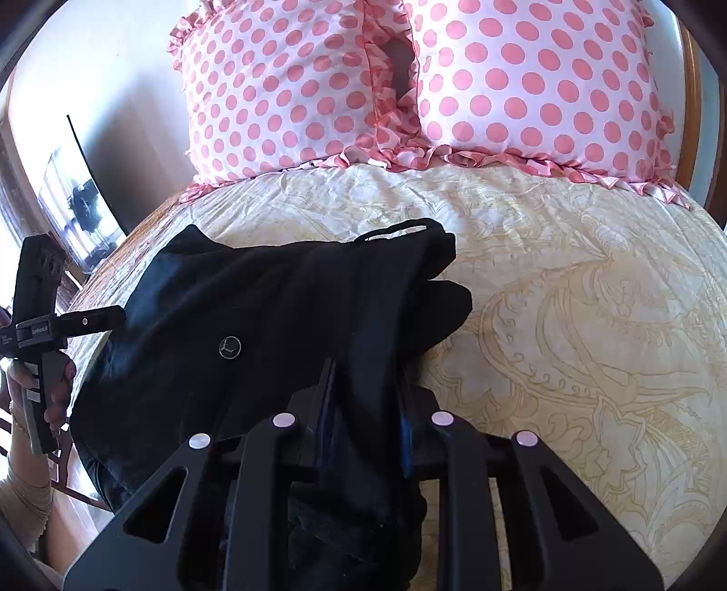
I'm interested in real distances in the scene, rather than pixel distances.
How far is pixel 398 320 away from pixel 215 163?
1.613ft

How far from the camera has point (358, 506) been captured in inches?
3.11

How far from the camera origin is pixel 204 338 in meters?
0.149

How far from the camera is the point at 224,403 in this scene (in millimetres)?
122

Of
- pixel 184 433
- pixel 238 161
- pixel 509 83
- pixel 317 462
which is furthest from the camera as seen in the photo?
pixel 238 161

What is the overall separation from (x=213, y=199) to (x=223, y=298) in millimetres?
347

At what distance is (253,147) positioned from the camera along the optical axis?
383 mm

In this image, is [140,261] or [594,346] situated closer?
[594,346]

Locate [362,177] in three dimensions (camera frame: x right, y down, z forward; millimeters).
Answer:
(0, -142, 315)

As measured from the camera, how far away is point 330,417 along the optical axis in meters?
0.089

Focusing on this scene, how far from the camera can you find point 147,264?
327mm

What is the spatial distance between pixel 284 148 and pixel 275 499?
1.420 feet

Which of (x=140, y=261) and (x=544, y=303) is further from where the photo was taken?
(x=140, y=261)

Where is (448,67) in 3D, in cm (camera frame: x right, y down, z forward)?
(10.2, -27.3, 24.0)

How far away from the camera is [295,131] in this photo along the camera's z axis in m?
0.350

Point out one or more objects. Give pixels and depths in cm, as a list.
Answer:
- small round logo (230,348): 14.0 cm
- pants (273,296): 15.6 cm

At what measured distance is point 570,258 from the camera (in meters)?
0.166
